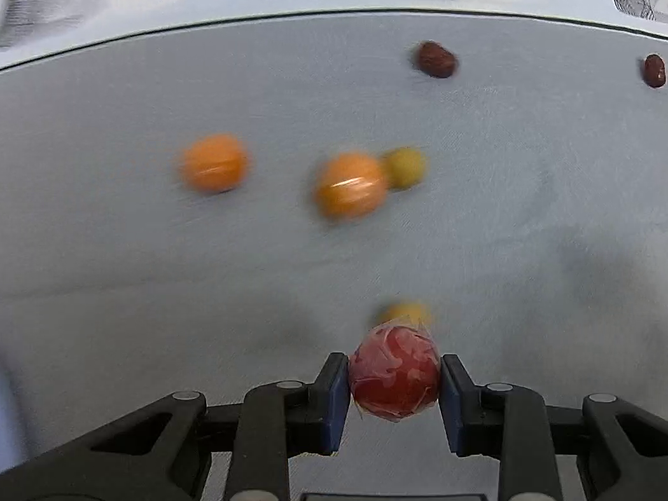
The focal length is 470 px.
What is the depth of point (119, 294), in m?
0.236
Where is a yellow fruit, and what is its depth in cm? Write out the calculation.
Pixel: (404, 163)
Edges: (401, 148), (412, 185)
Size in pixels = sqrt((412 - 401)^2 + (185 - 148)^2) = 39 px
Physical size: about 2.4 cm
Distance = focal length * physical size / size in pixels = 470 * 2.4 / 39 = 28.9 cm
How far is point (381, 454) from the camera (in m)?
0.230
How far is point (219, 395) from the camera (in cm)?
22.7
